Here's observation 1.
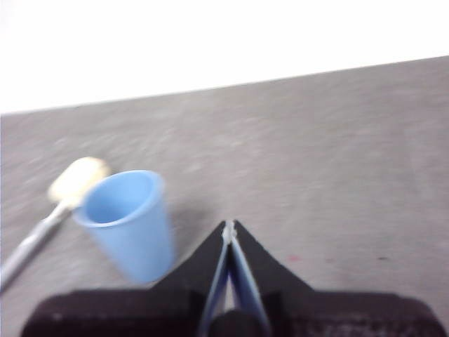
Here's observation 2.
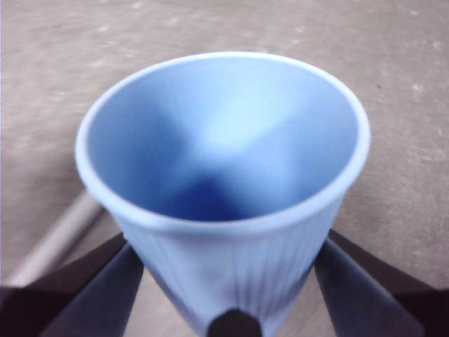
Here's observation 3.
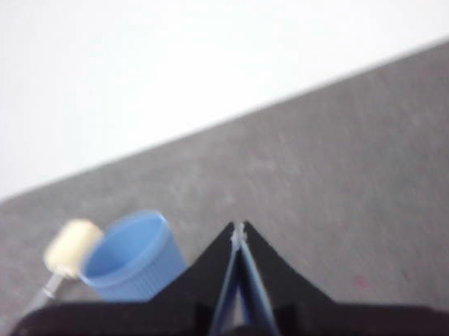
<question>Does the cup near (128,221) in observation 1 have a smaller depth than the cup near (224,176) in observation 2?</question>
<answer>No</answer>
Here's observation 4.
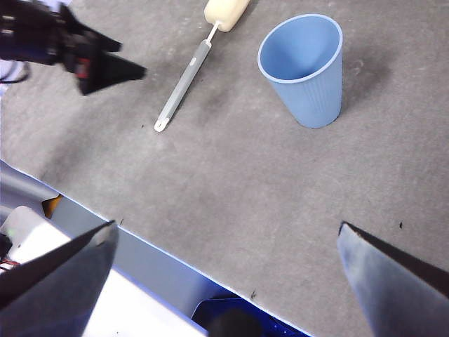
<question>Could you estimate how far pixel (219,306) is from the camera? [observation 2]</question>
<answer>Around 8.8cm</answer>
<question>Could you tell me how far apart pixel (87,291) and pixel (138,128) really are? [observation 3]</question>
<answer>Around 45.3cm</answer>
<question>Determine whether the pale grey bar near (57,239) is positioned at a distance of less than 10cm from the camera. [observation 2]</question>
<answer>No</answer>
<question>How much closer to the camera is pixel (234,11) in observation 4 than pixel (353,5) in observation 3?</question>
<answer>17.3cm</answer>
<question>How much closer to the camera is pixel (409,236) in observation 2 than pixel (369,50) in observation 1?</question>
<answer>44.8cm</answer>
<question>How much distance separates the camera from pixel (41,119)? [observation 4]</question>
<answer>Around 65.3cm</answer>
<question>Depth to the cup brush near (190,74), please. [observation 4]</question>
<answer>Around 50.4cm</answer>
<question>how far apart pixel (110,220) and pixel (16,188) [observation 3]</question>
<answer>Around 49.9cm</answer>
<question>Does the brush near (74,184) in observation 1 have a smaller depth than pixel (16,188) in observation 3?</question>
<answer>Yes</answer>
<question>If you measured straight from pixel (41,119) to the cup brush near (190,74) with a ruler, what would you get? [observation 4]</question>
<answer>Around 36.1cm</answer>
